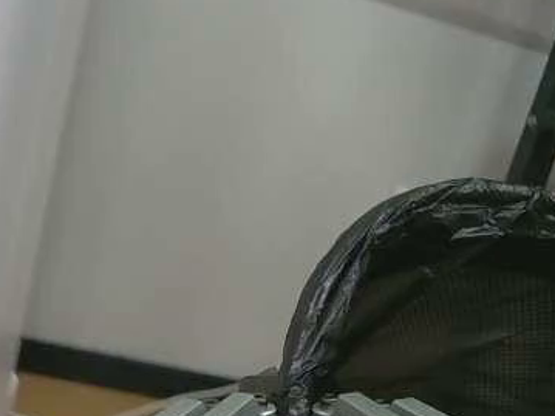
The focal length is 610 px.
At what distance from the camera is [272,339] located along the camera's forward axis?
0.977 metres

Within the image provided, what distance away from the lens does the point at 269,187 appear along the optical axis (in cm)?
93.5

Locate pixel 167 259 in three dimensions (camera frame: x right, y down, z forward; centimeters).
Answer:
(-17.0, 8.0, 93.1)

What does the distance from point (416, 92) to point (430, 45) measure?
0.230 ft

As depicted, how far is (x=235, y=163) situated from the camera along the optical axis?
3.018 feet

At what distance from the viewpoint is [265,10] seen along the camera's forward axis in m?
0.887

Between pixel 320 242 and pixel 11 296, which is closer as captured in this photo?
pixel 11 296

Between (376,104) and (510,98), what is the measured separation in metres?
0.217

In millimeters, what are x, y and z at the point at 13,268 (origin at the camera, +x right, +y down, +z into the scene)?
(-234, 54, 525)

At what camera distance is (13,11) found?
14.63 inches

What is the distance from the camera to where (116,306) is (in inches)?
36.70

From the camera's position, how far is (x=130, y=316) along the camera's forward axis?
93.8 centimetres

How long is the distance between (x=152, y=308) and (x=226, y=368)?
0.159 m

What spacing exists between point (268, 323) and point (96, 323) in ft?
0.890

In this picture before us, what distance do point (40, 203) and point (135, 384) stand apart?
1.410 ft

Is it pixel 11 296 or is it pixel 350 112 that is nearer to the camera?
pixel 11 296

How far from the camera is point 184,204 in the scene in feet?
3.018

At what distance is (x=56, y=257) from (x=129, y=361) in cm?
20.0

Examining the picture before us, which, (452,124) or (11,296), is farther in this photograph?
(452,124)

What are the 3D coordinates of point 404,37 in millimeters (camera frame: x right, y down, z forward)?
(187, -251, 925)

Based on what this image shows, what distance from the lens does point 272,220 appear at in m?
0.945
